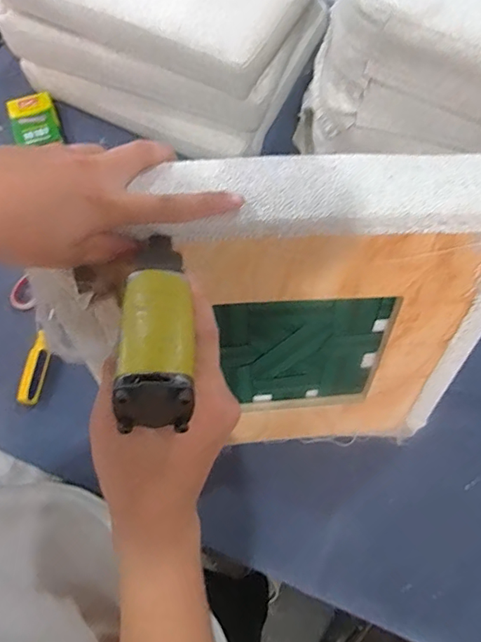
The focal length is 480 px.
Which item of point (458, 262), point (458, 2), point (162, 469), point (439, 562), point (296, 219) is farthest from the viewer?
point (439, 562)

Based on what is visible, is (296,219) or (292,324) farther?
(292,324)

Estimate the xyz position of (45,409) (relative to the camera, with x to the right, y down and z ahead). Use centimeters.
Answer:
(-29.6, 13.4, 75.6)

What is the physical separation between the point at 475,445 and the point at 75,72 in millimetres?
904

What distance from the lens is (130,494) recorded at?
305mm

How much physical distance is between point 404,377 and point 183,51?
555mm

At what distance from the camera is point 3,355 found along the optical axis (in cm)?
77.6

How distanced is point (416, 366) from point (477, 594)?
1.195 feet

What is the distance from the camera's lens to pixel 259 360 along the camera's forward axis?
1.790 feet

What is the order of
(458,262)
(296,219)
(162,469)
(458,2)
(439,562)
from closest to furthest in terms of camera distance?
(162,469)
(296,219)
(458,262)
(458,2)
(439,562)

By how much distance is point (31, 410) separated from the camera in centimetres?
75.8

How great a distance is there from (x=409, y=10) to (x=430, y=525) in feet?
2.139

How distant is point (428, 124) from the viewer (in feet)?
1.967

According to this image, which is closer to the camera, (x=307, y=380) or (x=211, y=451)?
(x=211, y=451)

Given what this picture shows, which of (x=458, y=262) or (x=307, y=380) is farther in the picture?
(x=307, y=380)

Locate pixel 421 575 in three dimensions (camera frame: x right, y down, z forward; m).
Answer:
(0.254, 0.355, 0.666)

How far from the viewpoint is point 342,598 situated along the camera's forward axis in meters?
0.678

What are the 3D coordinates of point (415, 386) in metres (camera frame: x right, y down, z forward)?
(0.219, 0.081, 0.589)

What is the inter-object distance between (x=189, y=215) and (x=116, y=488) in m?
0.187

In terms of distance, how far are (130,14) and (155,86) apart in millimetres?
118

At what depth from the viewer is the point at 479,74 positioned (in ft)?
1.628

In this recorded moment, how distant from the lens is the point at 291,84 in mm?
912

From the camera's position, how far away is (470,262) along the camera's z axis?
1.305 ft
